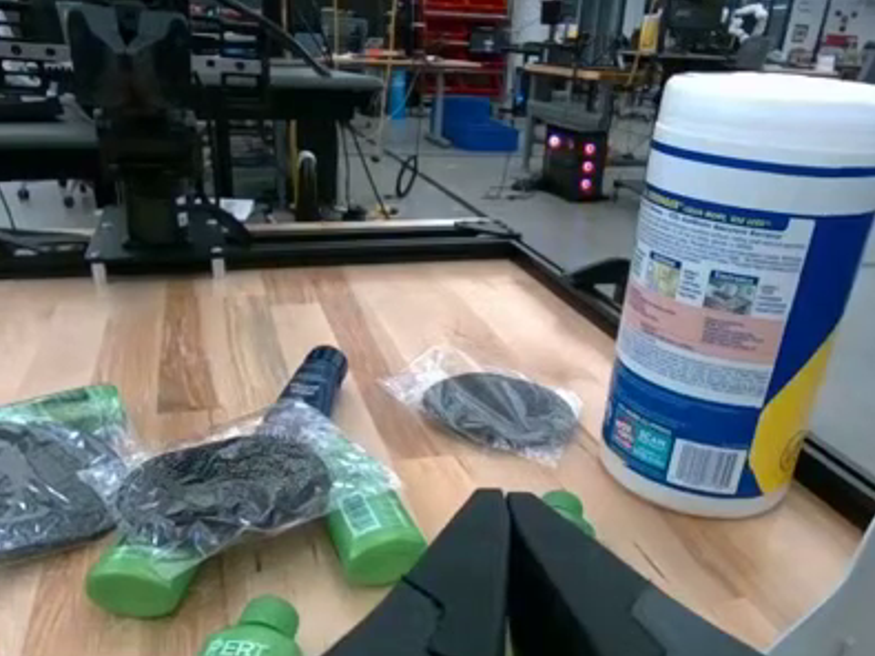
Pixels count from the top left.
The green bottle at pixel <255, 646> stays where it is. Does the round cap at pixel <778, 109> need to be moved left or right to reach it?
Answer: left
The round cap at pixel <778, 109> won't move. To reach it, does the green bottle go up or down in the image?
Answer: up
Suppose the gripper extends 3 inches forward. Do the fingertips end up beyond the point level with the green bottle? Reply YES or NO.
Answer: NO
